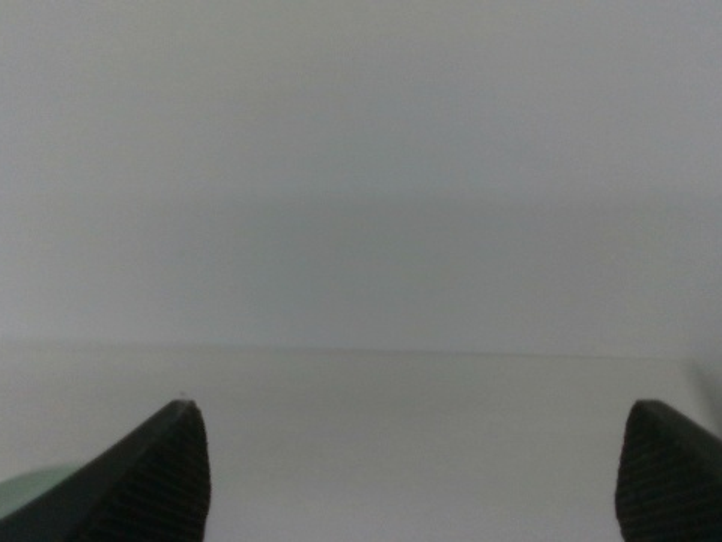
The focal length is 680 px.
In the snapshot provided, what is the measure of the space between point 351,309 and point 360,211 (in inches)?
4.34

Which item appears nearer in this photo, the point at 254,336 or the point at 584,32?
the point at 584,32

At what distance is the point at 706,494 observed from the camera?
0.295ft

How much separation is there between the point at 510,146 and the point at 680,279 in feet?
0.690

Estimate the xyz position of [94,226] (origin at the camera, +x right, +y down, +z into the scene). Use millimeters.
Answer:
(-261, -43, 675)

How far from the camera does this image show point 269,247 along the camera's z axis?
2.182ft

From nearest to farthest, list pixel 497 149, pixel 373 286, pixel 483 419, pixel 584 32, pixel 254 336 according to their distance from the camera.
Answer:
pixel 584 32 < pixel 497 149 < pixel 483 419 < pixel 373 286 < pixel 254 336

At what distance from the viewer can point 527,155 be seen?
23.23 inches

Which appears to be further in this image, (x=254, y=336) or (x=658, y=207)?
(x=254, y=336)

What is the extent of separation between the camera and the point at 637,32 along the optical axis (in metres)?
0.532

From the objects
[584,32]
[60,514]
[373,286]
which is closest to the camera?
[60,514]

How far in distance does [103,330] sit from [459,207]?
0.404m

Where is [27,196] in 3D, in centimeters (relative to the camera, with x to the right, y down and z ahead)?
(-32.0, -7.2, 66.6)

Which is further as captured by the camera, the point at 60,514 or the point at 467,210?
the point at 467,210

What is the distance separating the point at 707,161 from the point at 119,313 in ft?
1.924

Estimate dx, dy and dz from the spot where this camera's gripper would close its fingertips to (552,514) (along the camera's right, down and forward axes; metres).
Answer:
(0.141, 0.160, 0.416)

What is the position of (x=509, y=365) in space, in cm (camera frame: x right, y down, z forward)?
(15.2, 9.6, 69.3)

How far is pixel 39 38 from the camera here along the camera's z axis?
58.7 cm

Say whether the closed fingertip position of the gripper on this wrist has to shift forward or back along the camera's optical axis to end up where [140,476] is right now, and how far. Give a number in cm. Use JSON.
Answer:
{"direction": "back", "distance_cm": 2.7}

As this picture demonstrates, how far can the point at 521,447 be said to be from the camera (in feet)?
1.955

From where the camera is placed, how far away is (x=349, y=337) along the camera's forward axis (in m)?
0.710

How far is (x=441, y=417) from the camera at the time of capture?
63.1 centimetres

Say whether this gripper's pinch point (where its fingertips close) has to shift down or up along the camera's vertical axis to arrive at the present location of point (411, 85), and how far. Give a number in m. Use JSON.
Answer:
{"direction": "up", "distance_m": 0.188}

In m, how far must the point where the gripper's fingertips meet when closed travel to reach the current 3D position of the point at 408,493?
0.466

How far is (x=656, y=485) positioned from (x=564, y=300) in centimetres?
57.4

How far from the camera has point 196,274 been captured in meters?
0.691

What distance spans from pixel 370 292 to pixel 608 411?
0.824ft
